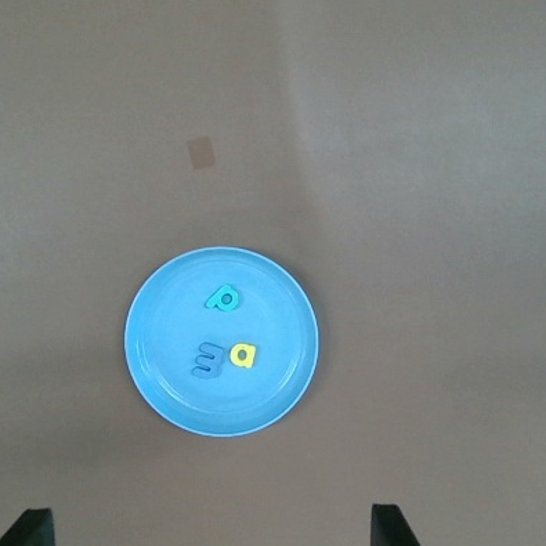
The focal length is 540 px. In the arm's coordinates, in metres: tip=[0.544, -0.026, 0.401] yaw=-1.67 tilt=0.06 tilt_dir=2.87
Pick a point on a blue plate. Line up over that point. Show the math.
Blue plate: pixel (221, 329)
Going straight down, the gripper lands at: (243, 316)
Gap right in the picture ≈ -0.023 m
Gap up in the picture ≈ -0.013 m
Picture right, in the arm's axes = (cos(yaw), sin(yaw)) = (cos(-1.67), sin(-1.67)) = (-0.099, -0.995)
Picture up, in the arm's axes = (-sin(yaw), cos(yaw)) = (0.995, -0.099)
Move = gap right × picture right + gap up × picture up = -0.023 × (-0.099, -0.995) + (-0.013) × (0.995, -0.099) = (-0.011, 0.024) m
New position = tip + move = (0.544, -0.026) + (-0.011, 0.024) = (0.533, -0.002) m
Distance to move = √((-0.011)² + 0.024²) = 0.026 m
Lined up to begin with (within 0.02 m)? 0.026 ≥ 0.02, so no
